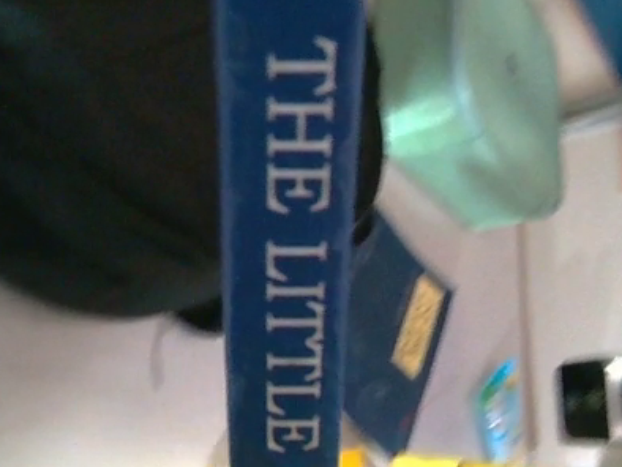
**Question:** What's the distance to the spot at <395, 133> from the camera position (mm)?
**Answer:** 557 millimetres

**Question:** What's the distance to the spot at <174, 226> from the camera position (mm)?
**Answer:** 266 millimetres

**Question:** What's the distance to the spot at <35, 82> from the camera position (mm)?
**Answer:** 238 millimetres

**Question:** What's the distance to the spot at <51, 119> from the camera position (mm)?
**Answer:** 240 millimetres

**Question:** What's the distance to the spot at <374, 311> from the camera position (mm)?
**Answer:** 500 millimetres

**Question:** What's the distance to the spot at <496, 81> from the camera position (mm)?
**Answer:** 588 millimetres

